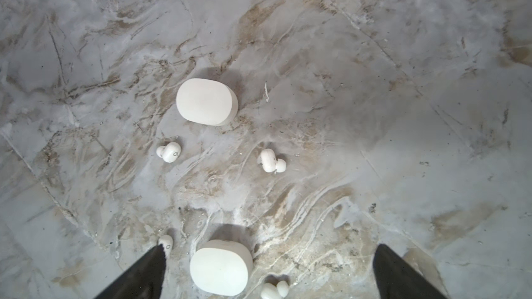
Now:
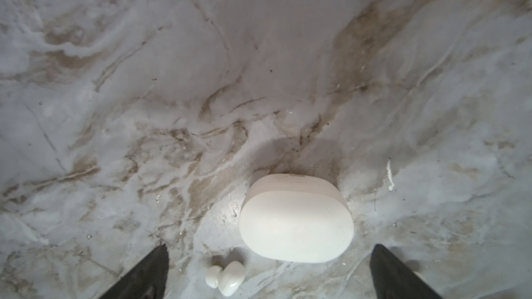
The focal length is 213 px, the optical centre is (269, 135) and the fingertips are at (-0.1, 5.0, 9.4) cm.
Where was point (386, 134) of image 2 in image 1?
[264, 67]
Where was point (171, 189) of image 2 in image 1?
[152, 94]
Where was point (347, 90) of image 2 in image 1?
[245, 43]
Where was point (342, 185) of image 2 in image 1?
[241, 96]
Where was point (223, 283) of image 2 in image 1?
[165, 151]
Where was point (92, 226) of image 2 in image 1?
[105, 116]
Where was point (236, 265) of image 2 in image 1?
[176, 144]
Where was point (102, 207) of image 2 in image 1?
[114, 103]
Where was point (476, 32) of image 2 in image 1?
[303, 18]
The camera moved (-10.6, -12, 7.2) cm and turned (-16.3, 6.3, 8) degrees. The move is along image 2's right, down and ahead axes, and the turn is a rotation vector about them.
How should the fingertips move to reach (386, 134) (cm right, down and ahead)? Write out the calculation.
In image 1: (264, 67)
Lens distortion: small
Without the rotation = (264, 67) rotated by (16.3, -6.3, -8) degrees = (222, -6)
Parallax in x = 222 − 386 = -164 px
Pixels from centre = 222 − 269 = -47 px
Depth = (focal length × move right − pixels from centre × move ahead) ÷ parallax = (213 × (-10.6) − (-47) × 7.2) ÷ (-164) = (-2257.8 − (-338.4)) ÷ (-164) = -1919.4 ÷ (-164) = 11.7 cm
Right of the camera = (x − centre x) × depth ÷ focal length = (386 − 269) × 11.7 ÷ 213 = 6.4 cm
Down from the camera = (y − centre y) × depth ÷ focal length = (134 − 135) × 11.7 ÷ 213 = -0.1 cm
From the fingertips = (right, down, depth) − fingertips = (6.4, -0.1, 11.7) − (-0.1, 5.0, 9.4) = (6.5, -5.1, 2.3) cm
Would closing now pinch that exact spot? no
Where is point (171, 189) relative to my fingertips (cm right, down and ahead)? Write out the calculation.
In image 1: (152, 94)
Lens distortion: small
Without the rotation = (152, 94) rotated by (16.3, -6.3, -8) degrees = (96, 42)
Parallax in y = 42 − 189 = -147 px
Pixels from centre = 42 − 135 = -93 px
Depth = (focal length × move down − pixels from centre × move ahead) ÷ parallax = (213 × (-12) − (-93) × 7.2) ÷ (-147) = (-2556 − (-669.6)) ÷ (-147) = -1886.4 ÷ (-147) = 12.8 cm
Right of the camera ≈ -6.0 cm
Down from the camera ≈ 3.1 cm
From the fingertips = (right, down, depth) − fingertips = (-6.0, 3.1, 12.8) − (-0.1, 5.0, 9.4) = (-5.9, -1.9, 3.4) cm
Would closing now pinch that exact spot? no
